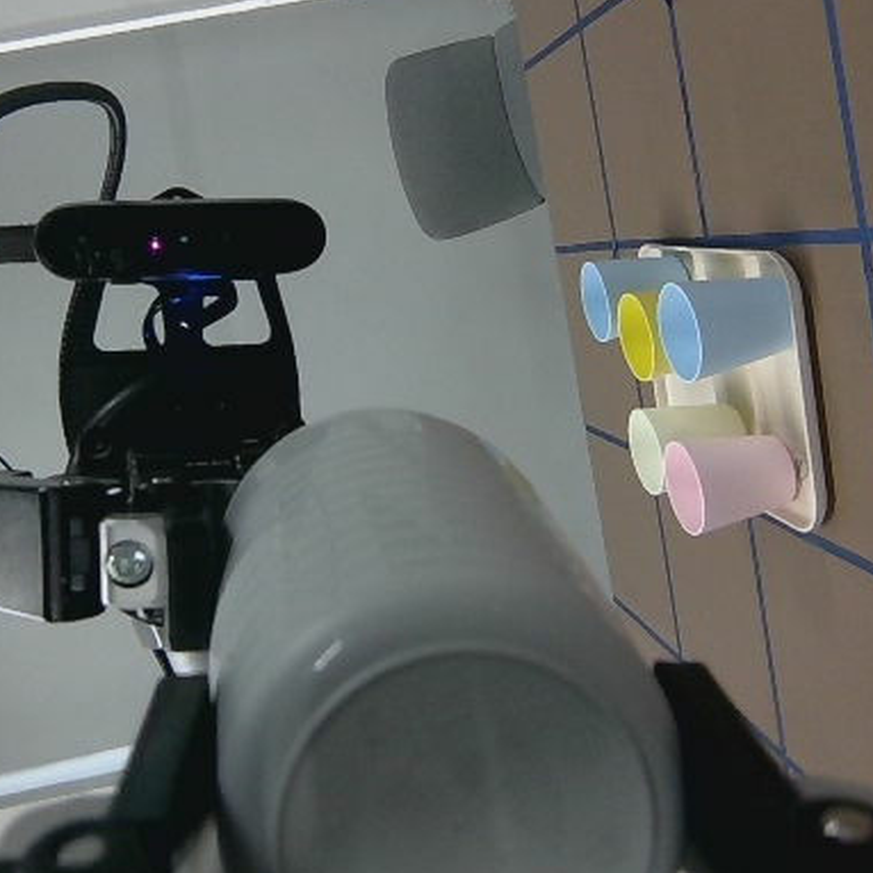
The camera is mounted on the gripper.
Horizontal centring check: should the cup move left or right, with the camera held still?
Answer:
left
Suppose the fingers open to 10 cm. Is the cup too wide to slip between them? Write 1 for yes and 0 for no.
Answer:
0
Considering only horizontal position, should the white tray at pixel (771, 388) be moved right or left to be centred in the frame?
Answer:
left
